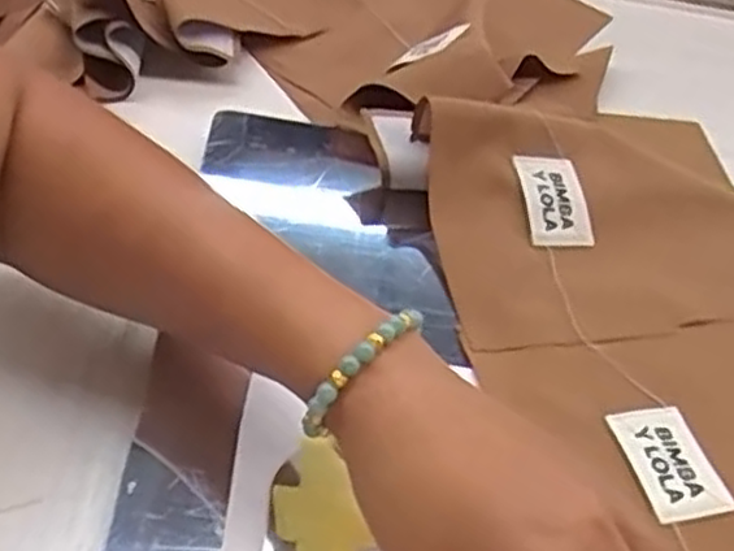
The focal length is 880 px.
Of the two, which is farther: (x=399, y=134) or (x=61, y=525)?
(x=399, y=134)

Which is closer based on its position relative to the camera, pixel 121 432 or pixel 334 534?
pixel 334 534

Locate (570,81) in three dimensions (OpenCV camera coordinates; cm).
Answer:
(15.1, -14.4, 65.2)

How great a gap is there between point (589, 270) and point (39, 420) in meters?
0.301

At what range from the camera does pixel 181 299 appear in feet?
1.147

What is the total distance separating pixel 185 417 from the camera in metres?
0.445

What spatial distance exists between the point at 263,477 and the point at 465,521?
0.367ft

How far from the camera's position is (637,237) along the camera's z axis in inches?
20.22

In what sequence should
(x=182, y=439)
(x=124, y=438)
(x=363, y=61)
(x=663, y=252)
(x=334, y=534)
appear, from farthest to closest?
1. (x=363, y=61)
2. (x=663, y=252)
3. (x=182, y=439)
4. (x=124, y=438)
5. (x=334, y=534)

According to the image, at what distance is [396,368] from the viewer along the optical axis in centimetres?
31.7

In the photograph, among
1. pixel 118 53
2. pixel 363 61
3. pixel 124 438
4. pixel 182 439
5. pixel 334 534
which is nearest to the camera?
pixel 334 534

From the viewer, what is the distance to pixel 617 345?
461mm

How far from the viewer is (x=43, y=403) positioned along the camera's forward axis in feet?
1.323

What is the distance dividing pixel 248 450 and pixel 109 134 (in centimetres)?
15.1

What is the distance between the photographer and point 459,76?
578 millimetres

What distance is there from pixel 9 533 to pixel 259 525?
102mm

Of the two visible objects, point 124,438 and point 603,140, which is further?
point 603,140

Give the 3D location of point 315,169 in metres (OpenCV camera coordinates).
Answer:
(-0.032, -0.065, 0.537)

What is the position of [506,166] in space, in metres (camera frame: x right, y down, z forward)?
(0.081, -0.063, 0.511)

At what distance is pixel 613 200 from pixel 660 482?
0.182 meters

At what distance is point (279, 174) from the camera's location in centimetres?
53.6

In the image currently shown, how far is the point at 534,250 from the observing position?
1.628ft

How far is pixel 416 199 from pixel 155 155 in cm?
17.6
